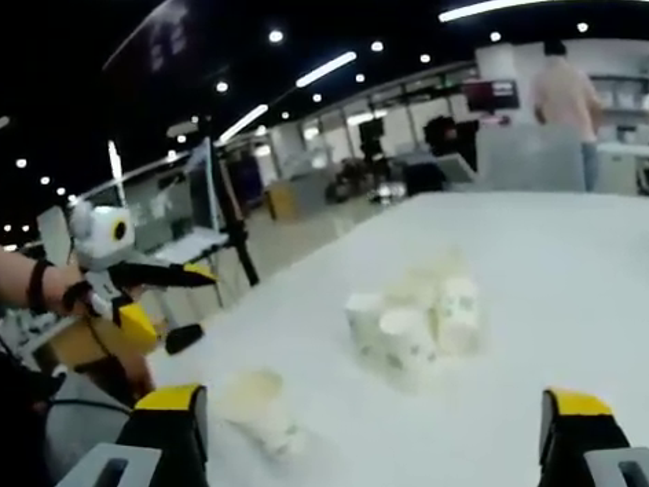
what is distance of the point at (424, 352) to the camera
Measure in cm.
27.4 centimeters

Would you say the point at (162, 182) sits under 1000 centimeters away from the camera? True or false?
True

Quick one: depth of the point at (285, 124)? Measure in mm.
5555 millimeters

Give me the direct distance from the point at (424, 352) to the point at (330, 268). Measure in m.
0.449 meters

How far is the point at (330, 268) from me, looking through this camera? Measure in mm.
712 millimeters

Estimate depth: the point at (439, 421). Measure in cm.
23.4 centimeters

